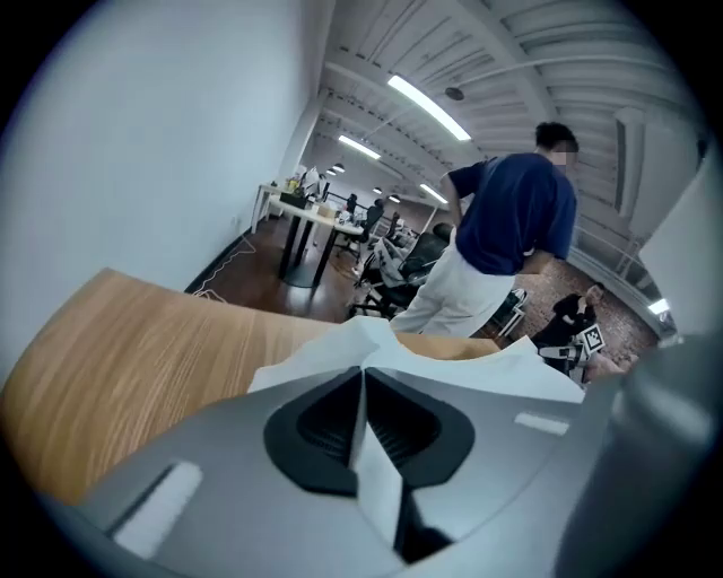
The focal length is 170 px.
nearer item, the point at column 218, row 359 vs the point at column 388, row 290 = The point at column 218, row 359.
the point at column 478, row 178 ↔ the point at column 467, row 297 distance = 52.4 cm.
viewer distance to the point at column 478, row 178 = 58.1 cm.
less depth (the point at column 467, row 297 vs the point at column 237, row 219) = The point at column 467, row 297.
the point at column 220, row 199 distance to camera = 108.8 cm.
